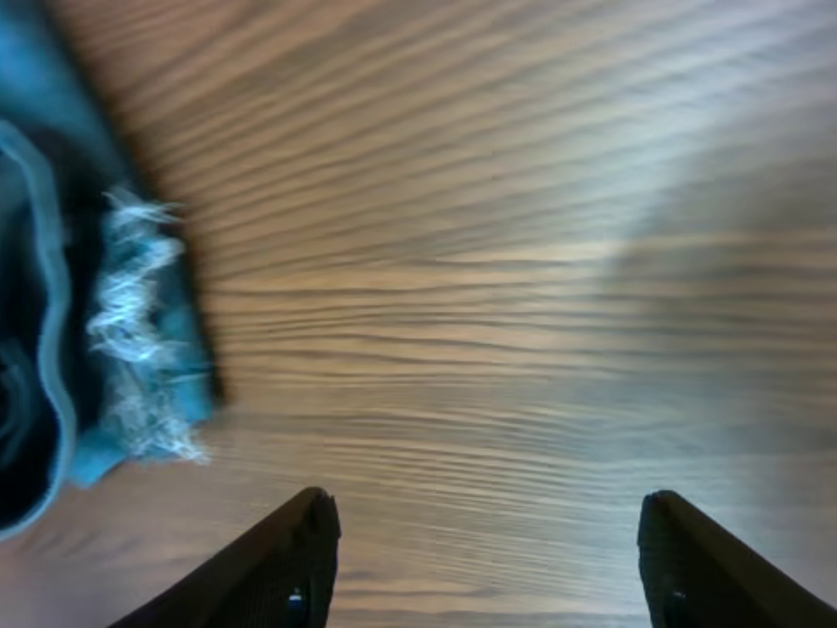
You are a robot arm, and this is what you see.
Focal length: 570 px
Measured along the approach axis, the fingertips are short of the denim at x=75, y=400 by 163mm.
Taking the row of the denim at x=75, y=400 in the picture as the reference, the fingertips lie below it.
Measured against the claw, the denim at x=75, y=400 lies left.
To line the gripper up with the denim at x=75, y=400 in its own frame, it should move 206mm left and 86mm down.
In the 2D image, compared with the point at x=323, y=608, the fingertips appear higher.
